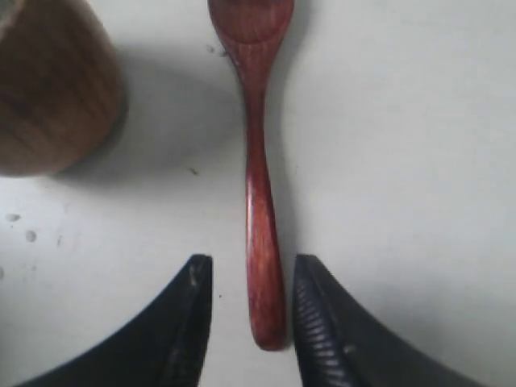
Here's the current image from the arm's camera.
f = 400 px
From the camera's view, to which side is the gripper displaced from the brown wooden cup, left or right?
=> right
Which side of the frame should the arm head for if it wants to touch the brown wooden cup: left or right?
=> left
